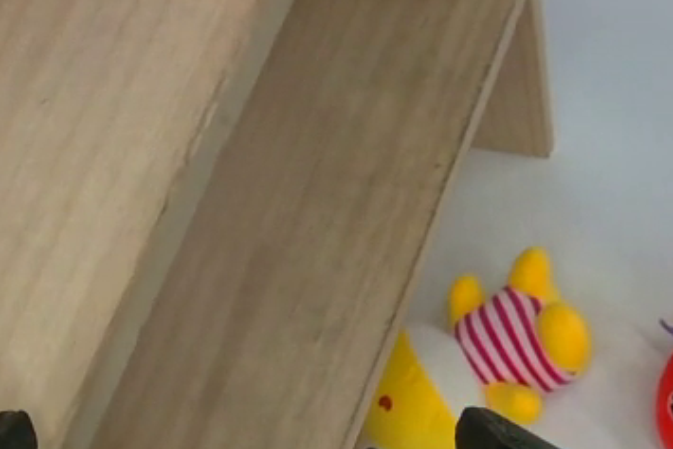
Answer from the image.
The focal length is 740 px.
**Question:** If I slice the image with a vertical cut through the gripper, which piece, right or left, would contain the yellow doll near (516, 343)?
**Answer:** right

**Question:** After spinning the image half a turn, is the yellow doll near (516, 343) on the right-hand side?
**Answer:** no

